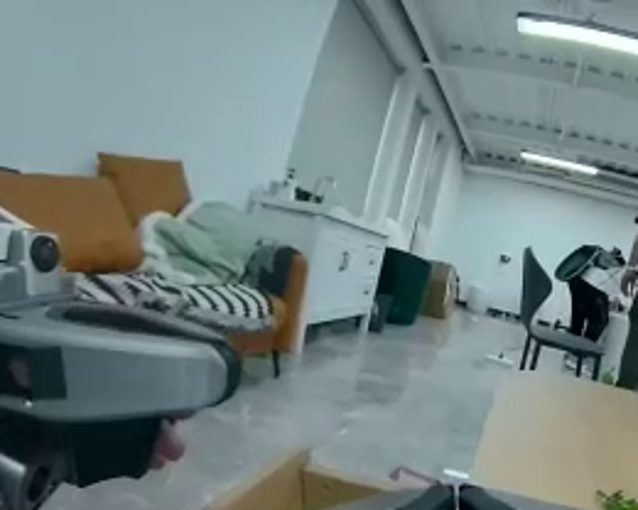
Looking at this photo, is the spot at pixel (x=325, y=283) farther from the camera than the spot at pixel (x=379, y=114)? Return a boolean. false
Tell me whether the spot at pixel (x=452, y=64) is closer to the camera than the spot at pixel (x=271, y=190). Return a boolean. false
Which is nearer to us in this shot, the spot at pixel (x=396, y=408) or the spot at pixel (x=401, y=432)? the spot at pixel (x=401, y=432)
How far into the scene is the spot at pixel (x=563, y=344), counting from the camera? 4.5 ft
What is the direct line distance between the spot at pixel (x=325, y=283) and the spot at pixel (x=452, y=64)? 9.4 ft
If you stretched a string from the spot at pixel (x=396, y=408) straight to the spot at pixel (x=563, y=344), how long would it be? 2.7 ft
